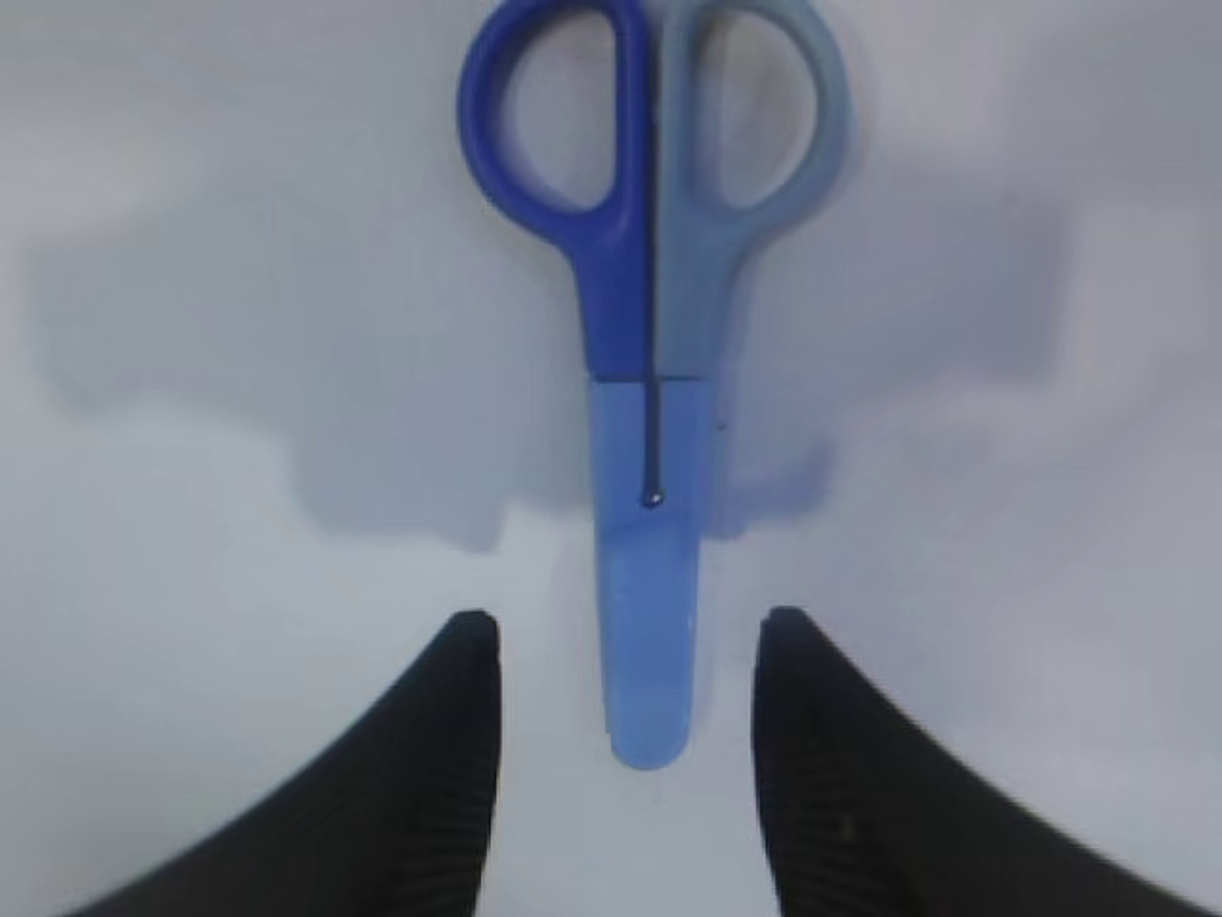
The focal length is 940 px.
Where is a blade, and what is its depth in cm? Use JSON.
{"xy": [646, 545], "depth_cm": 14.7}
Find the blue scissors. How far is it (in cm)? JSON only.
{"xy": [659, 249], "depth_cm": 13.6}
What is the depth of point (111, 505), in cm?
15.0
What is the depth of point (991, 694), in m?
0.166
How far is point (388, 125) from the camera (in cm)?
13.6
